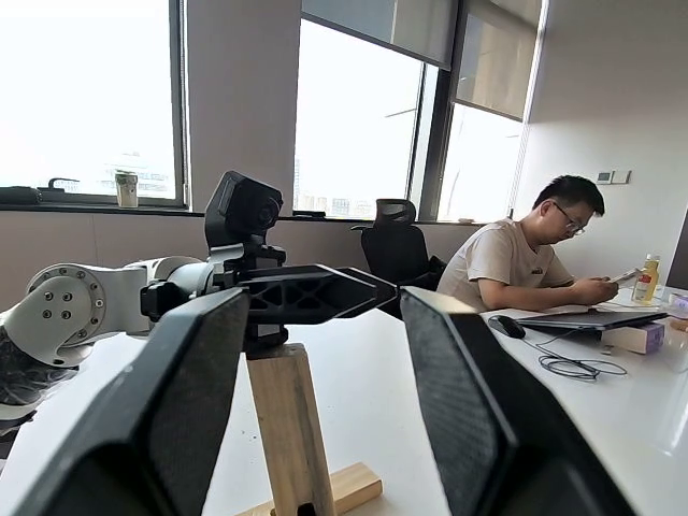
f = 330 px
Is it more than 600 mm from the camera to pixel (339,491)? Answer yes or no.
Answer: No
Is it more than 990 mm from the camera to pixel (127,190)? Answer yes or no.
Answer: Yes
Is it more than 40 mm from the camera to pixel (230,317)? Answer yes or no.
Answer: Yes
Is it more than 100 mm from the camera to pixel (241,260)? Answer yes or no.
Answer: Yes
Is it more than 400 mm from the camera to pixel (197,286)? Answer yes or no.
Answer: No
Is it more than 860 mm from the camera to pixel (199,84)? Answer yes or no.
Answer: Yes
